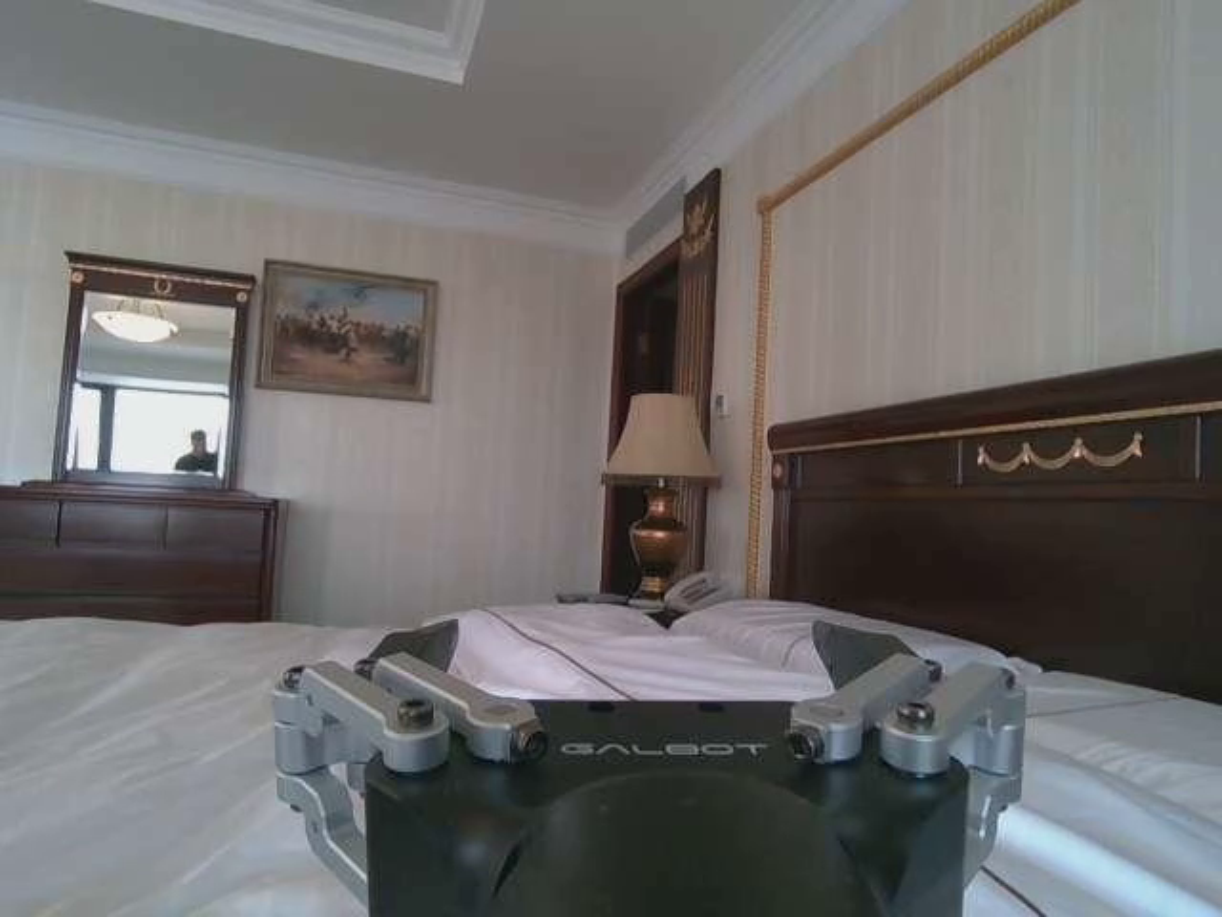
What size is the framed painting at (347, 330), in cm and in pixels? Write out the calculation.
Physical size ≈ 78.0 cm
Edge pixels: (261, 323), (432, 338)
Apparent size = √((432 - 261)² + (338 - 323)²) = 172 px
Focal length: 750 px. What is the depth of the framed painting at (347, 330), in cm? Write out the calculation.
Depth = focal length × physical size / apparent size = 750 × 78.0 / 172 = 340.1 cm
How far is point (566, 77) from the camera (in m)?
2.77
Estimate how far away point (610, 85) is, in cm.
281.3
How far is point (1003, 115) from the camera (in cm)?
160.1
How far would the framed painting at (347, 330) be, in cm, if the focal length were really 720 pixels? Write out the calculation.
Depth = focal length × physical size / apparent size = 720 × 78.0 / 172 = 326.5 cm
